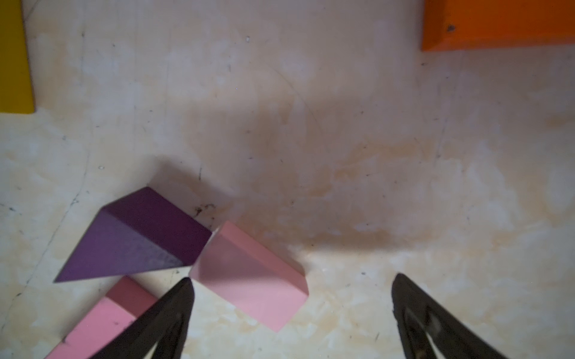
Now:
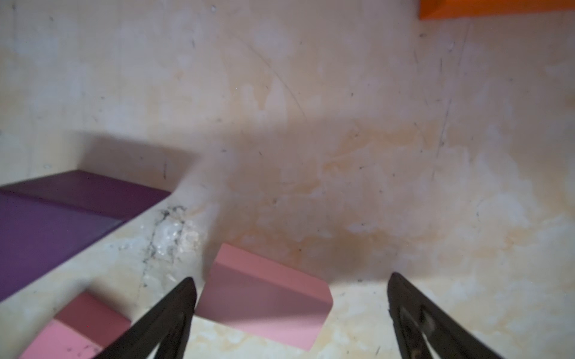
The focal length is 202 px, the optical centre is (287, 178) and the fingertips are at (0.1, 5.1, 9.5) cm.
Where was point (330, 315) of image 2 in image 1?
[335, 303]
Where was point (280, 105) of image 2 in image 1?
[300, 120]
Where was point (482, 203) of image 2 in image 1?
[472, 208]
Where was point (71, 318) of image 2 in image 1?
[117, 297]
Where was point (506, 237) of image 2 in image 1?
[492, 239]
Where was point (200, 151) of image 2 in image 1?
[230, 158]
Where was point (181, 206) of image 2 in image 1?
[212, 204]
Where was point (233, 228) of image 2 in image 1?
[255, 224]
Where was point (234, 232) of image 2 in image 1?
[256, 228]
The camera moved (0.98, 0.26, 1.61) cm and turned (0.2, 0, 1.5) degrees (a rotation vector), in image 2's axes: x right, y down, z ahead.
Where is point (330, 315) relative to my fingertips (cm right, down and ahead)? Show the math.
Same point in image 1: (335, 303)
Lens distortion: small
Without the rotation = (335, 303) rotated by (-0.2, 0, -1.5) degrees = (338, 303)
Parallax in y = 303 - 315 = -12 px
Pixels from centre = 303 - 178 = 125 px
Depth = (focal length * move down - pixels from centre * move ahead) / parallax = (202 * 0.26 - 125 * 1.61) / (-12) = (52.52 - 201.25) / (-12) = -148.73 / (-12) = 12.4 cm
Right of the camera ~ 2.7 cm
Down from the camera ~ 7.9 cm
Offset = (right, down, depth) - fingertips = (2.7, 7.9, 12.4) - (0.1, 5.1, 9.5) = (2.6, 2.8, 2.9) cm
Between the fingers? no
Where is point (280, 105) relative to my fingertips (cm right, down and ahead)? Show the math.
Same point in image 1: (300, 120)
Lens distortion: small
Without the rotation = (300, 120) rotated by (-0.2, 0, -1.5) degrees = (298, 120)
Parallax in x = 298 - 280 = 18 px
Pixels from centre = 298 - 287 = 11 px
Depth = (focal length * move right - pixels from centre * move ahead) / parallax = (202 * 0.98 - 11 * 1.61) / 18 = (197.96 - 17.71) / 18 = 180.25 / 18 = 10.0 cm
Right of the camera ~ -0.3 cm
Down from the camera ~ -3.4 cm
Offset = (right, down, depth) - fingertips = (-0.3, -3.4, 10.0) - (0.1, 5.1, 9.5) = (-0.4, -8.5, 0.5) cm
Between the fingers? no
